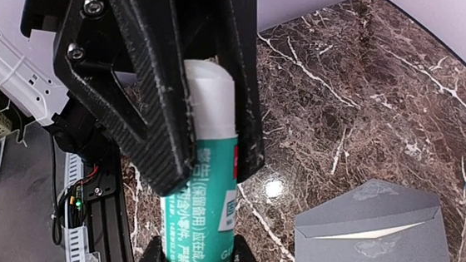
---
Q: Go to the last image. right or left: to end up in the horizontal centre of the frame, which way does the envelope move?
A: left
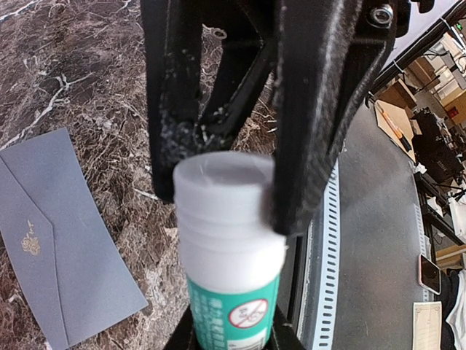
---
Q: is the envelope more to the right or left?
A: left
